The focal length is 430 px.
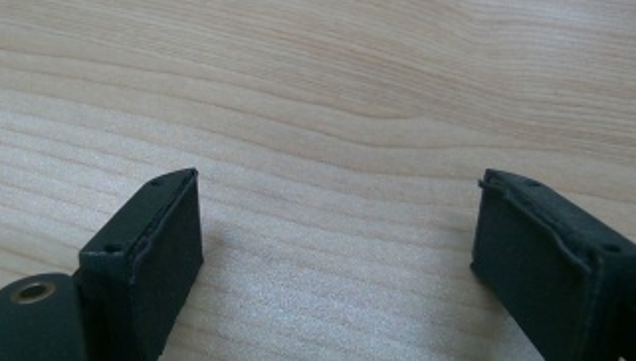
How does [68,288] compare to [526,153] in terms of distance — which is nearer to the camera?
[68,288]

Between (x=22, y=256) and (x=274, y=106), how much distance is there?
0.076 metres

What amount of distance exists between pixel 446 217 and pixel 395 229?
1.4 centimetres

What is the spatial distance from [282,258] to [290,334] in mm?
18

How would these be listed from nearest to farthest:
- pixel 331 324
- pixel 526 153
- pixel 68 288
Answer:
pixel 68 288
pixel 331 324
pixel 526 153

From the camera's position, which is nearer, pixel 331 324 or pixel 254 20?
pixel 331 324

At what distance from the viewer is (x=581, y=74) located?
0.137m

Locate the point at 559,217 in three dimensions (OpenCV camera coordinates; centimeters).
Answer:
(3.9, 0.6, 7.1)

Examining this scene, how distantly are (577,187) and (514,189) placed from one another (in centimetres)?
5.0

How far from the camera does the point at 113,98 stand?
0.127 metres

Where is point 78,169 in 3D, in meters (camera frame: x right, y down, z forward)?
(-0.066, -0.003, 0.115)

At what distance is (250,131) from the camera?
0.403 ft

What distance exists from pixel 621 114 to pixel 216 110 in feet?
0.395

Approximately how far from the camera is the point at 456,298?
103mm

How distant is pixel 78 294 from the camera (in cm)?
6.1

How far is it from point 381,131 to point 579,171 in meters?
0.055

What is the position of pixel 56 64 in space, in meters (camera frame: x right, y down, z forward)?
(-0.083, -0.037, 0.133)

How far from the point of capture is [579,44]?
0.143 meters

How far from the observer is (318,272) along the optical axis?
10.4 cm

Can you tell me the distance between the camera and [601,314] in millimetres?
63

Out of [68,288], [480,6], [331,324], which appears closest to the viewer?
[68,288]

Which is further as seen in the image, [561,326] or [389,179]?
[389,179]

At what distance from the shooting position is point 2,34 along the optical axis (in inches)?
5.44
